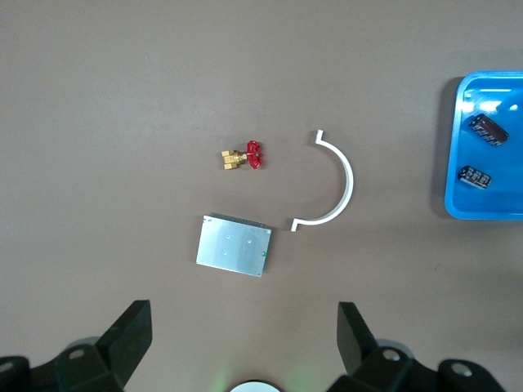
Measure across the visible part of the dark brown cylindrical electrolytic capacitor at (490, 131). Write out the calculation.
True size: about 6.6 cm
Endpoints: (474, 118), (503, 142)
Size in pixels = sqrt((503 - 474)^2 + (142 - 118)^2) = 38 px
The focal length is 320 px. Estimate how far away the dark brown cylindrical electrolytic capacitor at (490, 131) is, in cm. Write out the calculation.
Depth = focal length * true size / size in pixels = 320 * 6.6 / 38 = 55.6 cm
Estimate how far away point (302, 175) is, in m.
0.615
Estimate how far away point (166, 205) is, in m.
0.636
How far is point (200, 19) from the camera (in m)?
0.573
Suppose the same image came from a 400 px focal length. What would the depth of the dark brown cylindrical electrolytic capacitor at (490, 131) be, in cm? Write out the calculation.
Depth = focal length * true size / size in pixels = 400 * 6.6 / 38 = 69.5 cm
